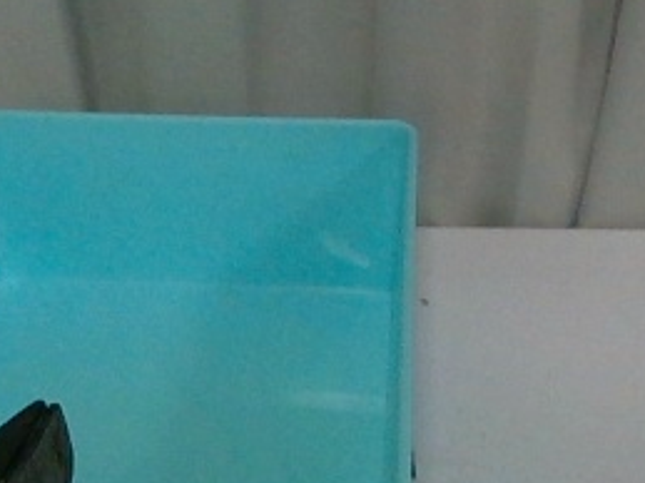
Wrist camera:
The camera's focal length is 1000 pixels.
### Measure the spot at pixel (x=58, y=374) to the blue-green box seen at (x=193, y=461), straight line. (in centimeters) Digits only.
9.4

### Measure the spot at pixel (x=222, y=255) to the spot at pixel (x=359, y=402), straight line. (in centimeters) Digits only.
12.0

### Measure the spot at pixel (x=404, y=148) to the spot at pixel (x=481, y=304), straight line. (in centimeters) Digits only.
10.2

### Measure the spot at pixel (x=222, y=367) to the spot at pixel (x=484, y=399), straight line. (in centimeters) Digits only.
12.9

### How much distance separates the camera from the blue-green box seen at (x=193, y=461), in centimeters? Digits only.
44.4

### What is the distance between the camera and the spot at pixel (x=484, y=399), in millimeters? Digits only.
479

